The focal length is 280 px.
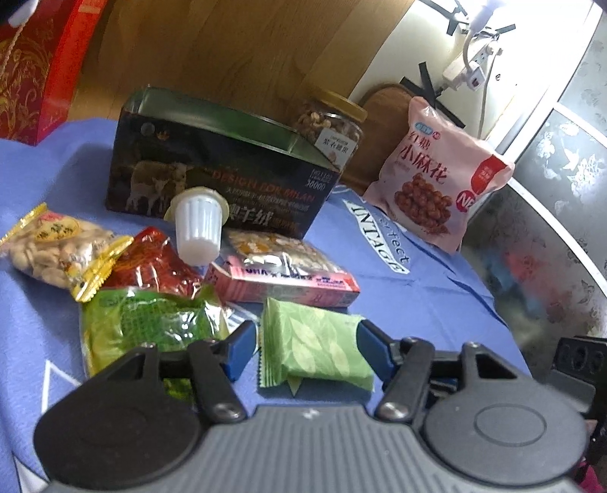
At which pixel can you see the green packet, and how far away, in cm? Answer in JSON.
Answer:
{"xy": [315, 347], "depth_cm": 17.1}

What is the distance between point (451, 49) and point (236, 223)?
524 millimetres

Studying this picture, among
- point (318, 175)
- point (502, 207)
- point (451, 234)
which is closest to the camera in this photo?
point (318, 175)

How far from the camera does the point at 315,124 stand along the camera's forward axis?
348mm

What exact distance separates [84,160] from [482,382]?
32.5 centimetres

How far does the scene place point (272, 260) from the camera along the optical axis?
209mm

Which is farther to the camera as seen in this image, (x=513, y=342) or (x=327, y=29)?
(x=513, y=342)

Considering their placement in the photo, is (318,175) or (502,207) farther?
(502,207)

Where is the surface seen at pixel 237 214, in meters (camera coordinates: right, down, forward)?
(-0.064, -0.041, 0.241)

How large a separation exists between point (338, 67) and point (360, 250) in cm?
29.3

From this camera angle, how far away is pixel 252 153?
0.206 meters

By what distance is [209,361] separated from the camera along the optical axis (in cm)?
8.1

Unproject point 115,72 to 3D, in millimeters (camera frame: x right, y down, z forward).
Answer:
(-268, -258, 252)

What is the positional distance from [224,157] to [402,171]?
36.6cm

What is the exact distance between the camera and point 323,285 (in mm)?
221

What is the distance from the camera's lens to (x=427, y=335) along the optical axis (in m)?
0.280

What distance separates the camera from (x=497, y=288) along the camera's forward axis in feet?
1.984

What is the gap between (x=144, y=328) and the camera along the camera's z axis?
0.124 m
